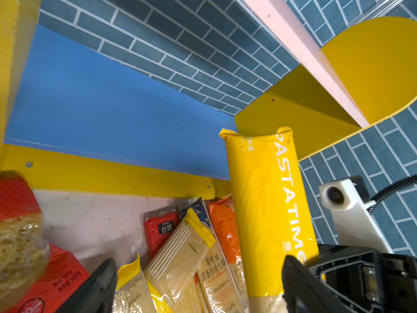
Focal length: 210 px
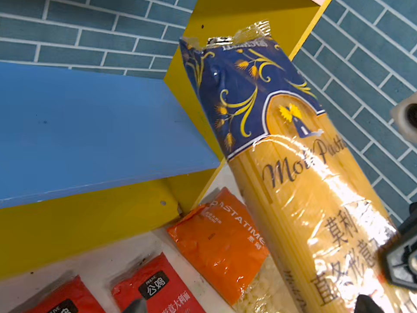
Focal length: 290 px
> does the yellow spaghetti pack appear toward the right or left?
Right
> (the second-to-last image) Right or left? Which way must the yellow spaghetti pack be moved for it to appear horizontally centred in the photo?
Left
